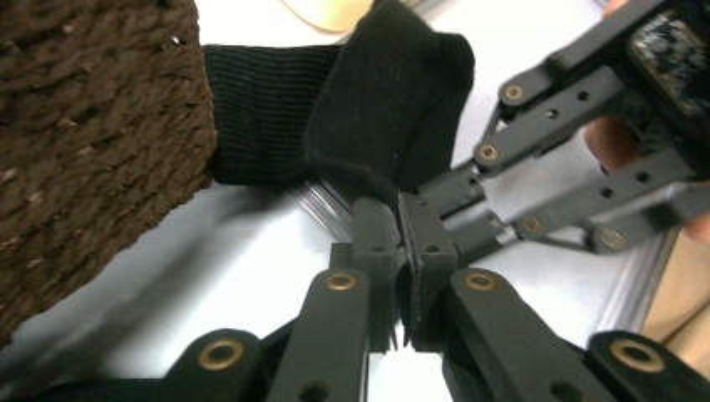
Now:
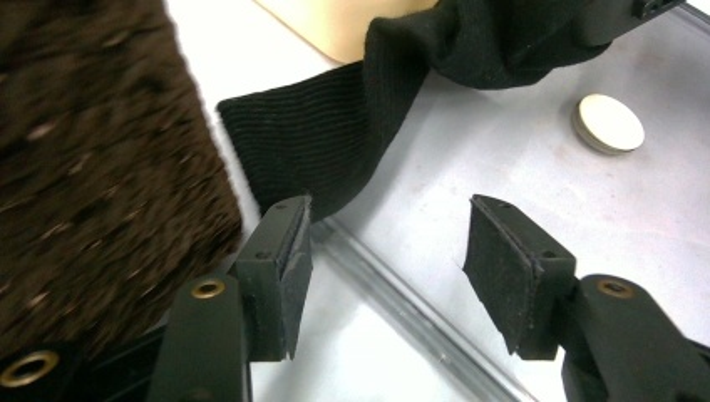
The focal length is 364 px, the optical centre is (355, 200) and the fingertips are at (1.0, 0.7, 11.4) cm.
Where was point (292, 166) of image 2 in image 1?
[257, 129]
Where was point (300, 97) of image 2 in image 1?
[282, 63]
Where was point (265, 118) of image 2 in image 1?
[244, 73]
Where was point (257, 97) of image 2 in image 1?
[241, 51]
